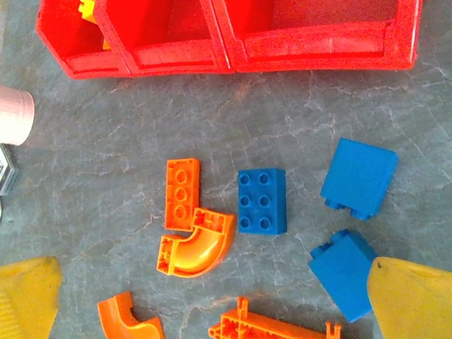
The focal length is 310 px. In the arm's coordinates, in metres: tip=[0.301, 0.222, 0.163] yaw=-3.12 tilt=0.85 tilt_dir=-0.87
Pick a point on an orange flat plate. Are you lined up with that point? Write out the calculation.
Orange flat plate: pixel (181, 195)
Where the gripper would land if lowered vertically: (327, 240)
Offset right in the picture ≈ -0.135 m
Offset up in the picture ≈ 0.033 m
Picture right, in the arm's axes = (cos(yaw), sin(yaw)) = (cos(-3.12), sin(-3.12)) = (-1.000, -0.022)
Picture up, in the arm's axes = (-sin(yaw), cos(yaw)) = (0.022, -1.000)
Move = offset right × picture right + offset up × picture up = -0.135 × (-1.000, -0.022) + 0.033 × (0.022, -1.000) = (0.136, -0.030) m
Target = tip + move = (0.301, 0.222) + (0.136, -0.030) = (0.437, 0.192) m
Distance to move = √(0.136² + (-0.030)²) = 0.139 m
Lined up (within 0.02 m)? 0.139 ≥ 0.02, so no
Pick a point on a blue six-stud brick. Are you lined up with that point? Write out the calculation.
Blue six-stud brick: pixel (262, 200)
Where the gripper would land if lowered vertically: (327, 240)
Offset right in the picture ≈ -0.047 m
Offset up in the picture ≈ 0.026 m
Picture right, in the arm's axes = (cos(yaw), sin(yaw)) = (cos(-3.12), sin(-3.12)) = (-1.000, -0.022)
Picture up, in the arm's axes = (-sin(yaw), cos(yaw)) = (0.022, -1.000)
Move = offset right × picture right + offset up × picture up = -0.047 × (-1.000, -0.022) + 0.026 × (0.022, -1.000) = (0.048, -0.025) m
Target = tip + move = (0.301, 0.222) + (0.048, -0.025) = (0.349, 0.197) m
Distance to move = √(0.048² + (-0.025)²) = 0.054 m
Lined up (within 0.02 m)? 0.054 ≥ 0.02, so no
